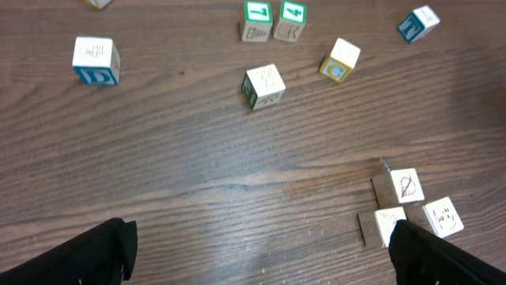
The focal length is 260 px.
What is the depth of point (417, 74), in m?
0.336
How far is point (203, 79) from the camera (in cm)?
26.9
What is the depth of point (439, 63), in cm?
35.1
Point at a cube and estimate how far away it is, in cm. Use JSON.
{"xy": [262, 87], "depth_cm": 24.4}
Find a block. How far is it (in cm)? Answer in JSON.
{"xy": [96, 62], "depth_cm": 21.9}
